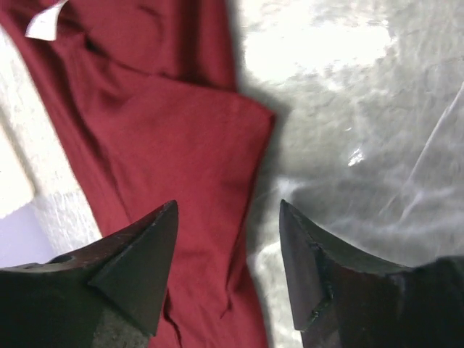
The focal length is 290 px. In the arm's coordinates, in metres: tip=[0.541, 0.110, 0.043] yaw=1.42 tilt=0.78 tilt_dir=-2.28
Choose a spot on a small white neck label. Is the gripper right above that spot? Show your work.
Small white neck label: pixel (42, 25)
Spot straight below the gripper: (242, 198)
Error right in the image ≈ -0.175 m
Error up in the image ≈ 0.084 m
Image right, in the arm's axes = (cos(yaw), sin(yaw)) = (cos(1.42), sin(1.42)) = (0.150, 0.989)
Image up, in the arm's axes = (-sin(yaw), cos(yaw)) = (-0.989, 0.150)
Move = error right × image right + error up × image up = -0.175 × (0.150, 0.989) + 0.084 × (-0.989, 0.150) = (-0.109, -0.160) m
New position = tip + move = (0.541, 0.110) + (-0.109, -0.160) = (0.432, -0.050) m
Distance to move = √((-0.109)² + (-0.160)²) = 0.194 m
Lined up (within 0.02 m)? 0.194 ≥ 0.02, so no
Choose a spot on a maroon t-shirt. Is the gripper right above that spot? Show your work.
Maroon t-shirt: pixel (134, 80)
Spot straight below the gripper: (242, 198)
Error right in the image ≈ -0.084 m
Error up in the image ≈ 0.054 m
Image right, in the arm's axes = (cos(yaw), sin(yaw)) = (cos(1.42), sin(1.42)) = (0.150, 0.989)
Image up, in the arm's axes = (-sin(yaw), cos(yaw)) = (-0.989, 0.150)
Move = error right × image right + error up × image up = -0.084 × (0.150, 0.989) + 0.054 × (-0.989, 0.150) = (-0.066, -0.075) m
New position = tip + move = (0.541, 0.110) + (-0.066, -0.075) = (0.475, 0.035) m
Distance to move = √((-0.066)² + (-0.075)²) = 0.100 m
Lined up (within 0.02 m)? 0.100 ≥ 0.02, so no
